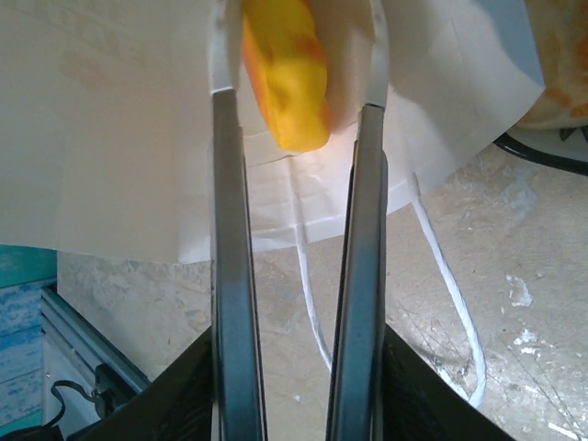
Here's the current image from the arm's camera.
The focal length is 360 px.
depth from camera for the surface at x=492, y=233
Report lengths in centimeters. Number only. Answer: 16.4
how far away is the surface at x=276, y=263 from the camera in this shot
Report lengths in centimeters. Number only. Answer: 24.8
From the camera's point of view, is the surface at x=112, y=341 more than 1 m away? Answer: no
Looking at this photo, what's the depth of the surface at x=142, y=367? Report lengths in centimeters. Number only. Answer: 38.1
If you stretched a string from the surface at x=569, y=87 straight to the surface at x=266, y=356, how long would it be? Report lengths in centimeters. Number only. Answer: 23.2
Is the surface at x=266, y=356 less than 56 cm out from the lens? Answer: yes
